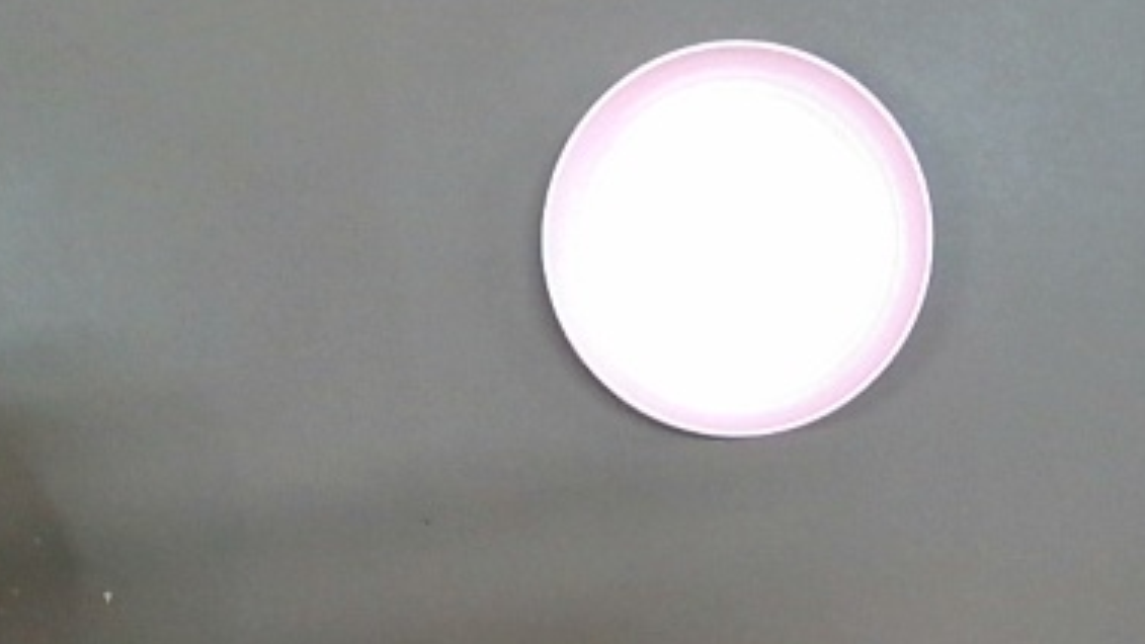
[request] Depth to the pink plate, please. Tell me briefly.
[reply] About 602 mm from the camera.
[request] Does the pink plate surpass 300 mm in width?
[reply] No.
